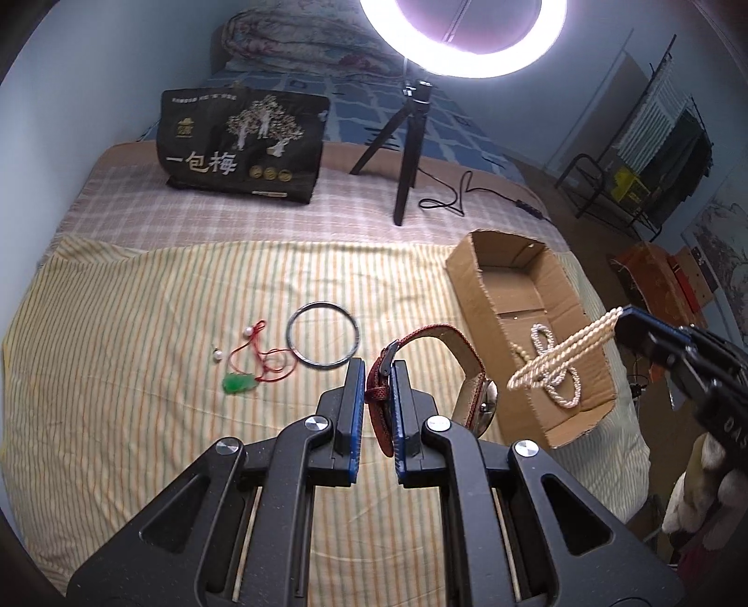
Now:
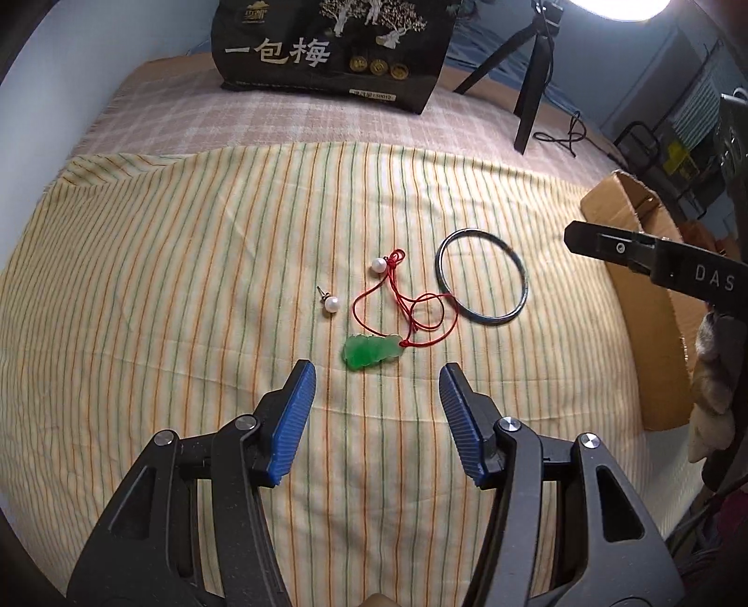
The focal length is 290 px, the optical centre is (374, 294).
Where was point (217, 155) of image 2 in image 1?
[159, 254]
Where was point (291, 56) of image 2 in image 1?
[210, 166]
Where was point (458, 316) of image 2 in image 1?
[298, 363]
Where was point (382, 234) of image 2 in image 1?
[253, 310]
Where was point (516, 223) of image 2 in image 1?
[362, 293]
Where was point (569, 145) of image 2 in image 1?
[459, 205]
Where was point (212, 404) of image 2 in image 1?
[155, 408]
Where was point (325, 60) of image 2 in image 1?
[233, 169]
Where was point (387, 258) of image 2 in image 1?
[253, 326]
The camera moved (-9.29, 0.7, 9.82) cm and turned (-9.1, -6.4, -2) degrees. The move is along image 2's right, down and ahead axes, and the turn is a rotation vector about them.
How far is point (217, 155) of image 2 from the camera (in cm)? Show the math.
In image 1: (159, 254)
Lens distortion: too large to triangulate
Depth by eye ≈ 17.3 cm
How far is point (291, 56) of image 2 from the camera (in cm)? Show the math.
In image 1: (210, 166)
Lens distortion: too large to triangulate
Depth by eye ≈ 19.9 cm
